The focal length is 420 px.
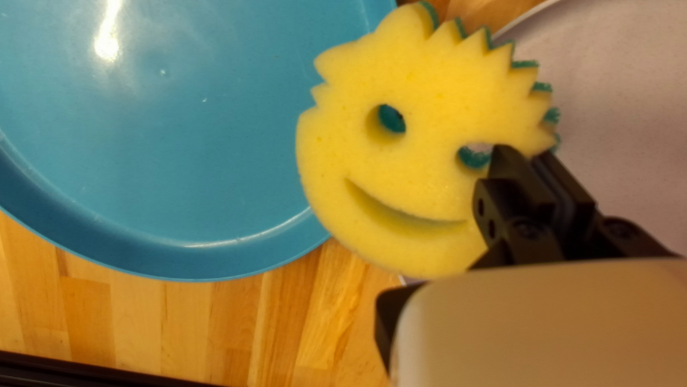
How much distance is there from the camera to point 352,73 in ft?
0.493

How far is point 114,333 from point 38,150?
0.510 feet

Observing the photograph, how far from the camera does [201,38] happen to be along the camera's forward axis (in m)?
0.216

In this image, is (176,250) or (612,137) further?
(176,250)

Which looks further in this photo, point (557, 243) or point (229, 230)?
point (229, 230)

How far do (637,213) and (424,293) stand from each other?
0.246m

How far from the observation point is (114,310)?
0.318 meters

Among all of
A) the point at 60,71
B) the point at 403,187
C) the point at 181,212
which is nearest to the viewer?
the point at 403,187

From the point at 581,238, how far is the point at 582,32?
141 millimetres

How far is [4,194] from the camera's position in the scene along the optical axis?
24.6cm

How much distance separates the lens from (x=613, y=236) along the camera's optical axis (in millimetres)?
108

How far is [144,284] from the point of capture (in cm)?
30.5

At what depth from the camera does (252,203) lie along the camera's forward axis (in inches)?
10.32

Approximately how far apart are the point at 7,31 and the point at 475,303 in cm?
26.4

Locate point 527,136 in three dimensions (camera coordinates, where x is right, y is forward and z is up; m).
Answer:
(0.062, 0.142, 0.019)

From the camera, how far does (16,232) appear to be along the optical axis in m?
0.285

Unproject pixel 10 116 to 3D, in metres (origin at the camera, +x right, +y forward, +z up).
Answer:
(-0.189, 0.241, 0.043)
